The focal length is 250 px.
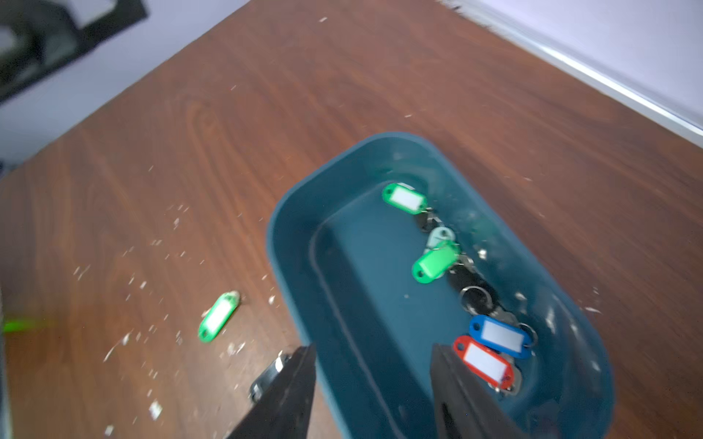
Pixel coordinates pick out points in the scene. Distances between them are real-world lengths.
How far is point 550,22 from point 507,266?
0.299 metres

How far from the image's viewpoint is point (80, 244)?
1.065ft

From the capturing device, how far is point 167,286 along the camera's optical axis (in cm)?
28.5

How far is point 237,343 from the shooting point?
0.819 ft

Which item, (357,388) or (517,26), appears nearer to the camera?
(357,388)

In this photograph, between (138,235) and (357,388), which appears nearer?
(357,388)

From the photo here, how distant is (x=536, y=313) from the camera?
0.661ft

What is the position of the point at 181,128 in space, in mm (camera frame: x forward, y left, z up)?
(376, 276, 131)

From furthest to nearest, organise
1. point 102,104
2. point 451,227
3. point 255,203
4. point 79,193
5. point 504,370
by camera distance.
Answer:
point 102,104, point 79,193, point 255,203, point 451,227, point 504,370

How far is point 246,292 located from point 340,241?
0.377 ft

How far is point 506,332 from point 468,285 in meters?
0.045

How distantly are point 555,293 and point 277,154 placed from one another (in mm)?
320

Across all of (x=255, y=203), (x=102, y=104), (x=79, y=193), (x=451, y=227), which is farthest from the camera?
(x=102, y=104)

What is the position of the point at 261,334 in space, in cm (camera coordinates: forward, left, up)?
(24.9, 10.0, -10.7)

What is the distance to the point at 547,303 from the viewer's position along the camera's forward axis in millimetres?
187

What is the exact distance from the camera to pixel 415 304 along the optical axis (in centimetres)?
23.4

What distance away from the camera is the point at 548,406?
0.580 ft

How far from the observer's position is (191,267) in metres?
0.289

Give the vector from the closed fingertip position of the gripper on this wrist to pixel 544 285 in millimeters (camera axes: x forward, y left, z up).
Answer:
(88, -135, 5)

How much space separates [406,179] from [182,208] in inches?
11.35

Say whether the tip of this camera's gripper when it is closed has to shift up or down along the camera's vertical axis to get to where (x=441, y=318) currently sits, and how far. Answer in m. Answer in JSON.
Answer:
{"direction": "down", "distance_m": 0.033}

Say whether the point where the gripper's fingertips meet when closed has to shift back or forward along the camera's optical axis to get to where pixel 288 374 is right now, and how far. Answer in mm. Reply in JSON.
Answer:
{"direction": "back", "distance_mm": 18}

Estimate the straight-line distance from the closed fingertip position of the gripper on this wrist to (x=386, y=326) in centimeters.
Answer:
14.4

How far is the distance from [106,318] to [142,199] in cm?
14.3

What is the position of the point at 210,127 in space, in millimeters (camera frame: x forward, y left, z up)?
(367, 225, 130)

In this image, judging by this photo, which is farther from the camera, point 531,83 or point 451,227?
point 531,83

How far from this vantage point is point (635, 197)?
0.243m
